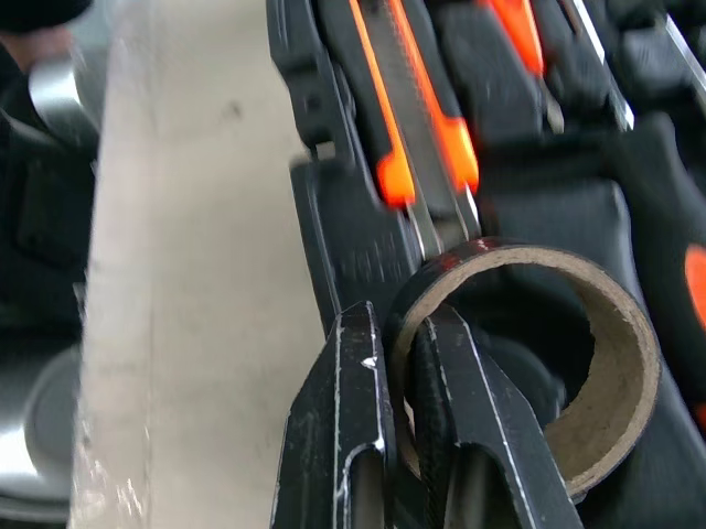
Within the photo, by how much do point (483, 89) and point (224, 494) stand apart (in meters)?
0.140

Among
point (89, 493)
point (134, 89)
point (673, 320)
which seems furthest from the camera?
point (134, 89)

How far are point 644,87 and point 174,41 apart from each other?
174 mm

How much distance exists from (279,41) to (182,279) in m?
0.082

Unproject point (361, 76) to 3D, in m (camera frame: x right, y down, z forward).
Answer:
(0.004, -0.056, 0.130)

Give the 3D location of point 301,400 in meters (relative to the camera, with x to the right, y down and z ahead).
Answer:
(-0.007, 0.021, 0.065)

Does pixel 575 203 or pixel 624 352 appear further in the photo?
pixel 575 203

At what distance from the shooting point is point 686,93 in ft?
0.408

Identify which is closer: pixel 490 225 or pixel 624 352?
pixel 624 352

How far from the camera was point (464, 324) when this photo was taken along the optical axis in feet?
0.259

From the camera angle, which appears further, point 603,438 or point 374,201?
point 374,201

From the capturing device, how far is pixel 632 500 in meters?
0.088

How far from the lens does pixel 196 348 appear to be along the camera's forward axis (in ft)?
0.453

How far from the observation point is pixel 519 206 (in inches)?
4.58

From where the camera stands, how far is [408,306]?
8.0 centimetres

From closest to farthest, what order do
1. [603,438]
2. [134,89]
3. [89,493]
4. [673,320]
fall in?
[603,438], [673,320], [89,493], [134,89]

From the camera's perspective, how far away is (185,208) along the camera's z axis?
0.508 ft

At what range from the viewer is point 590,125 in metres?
0.128

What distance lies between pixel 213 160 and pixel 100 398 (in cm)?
8.9

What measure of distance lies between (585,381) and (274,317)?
3.42 inches

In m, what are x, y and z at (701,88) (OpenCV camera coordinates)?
(0.102, -0.050, 0.123)

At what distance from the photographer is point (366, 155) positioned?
0.406ft
